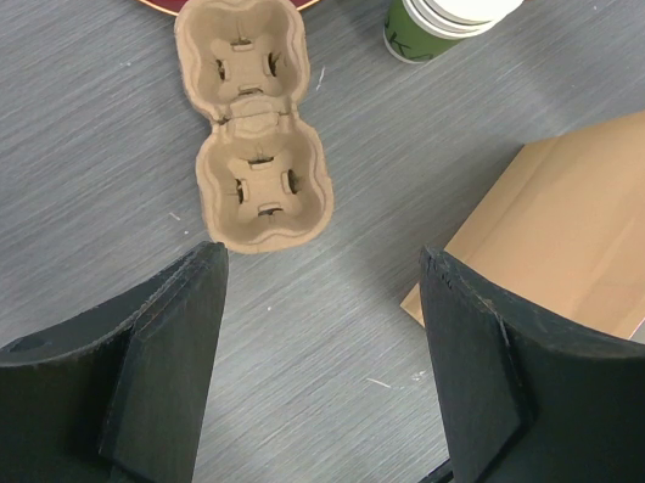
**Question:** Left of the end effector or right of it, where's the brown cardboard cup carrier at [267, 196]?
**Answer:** I'm going with left.

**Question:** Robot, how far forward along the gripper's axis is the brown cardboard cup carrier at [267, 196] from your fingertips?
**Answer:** 0.185 meters or so.

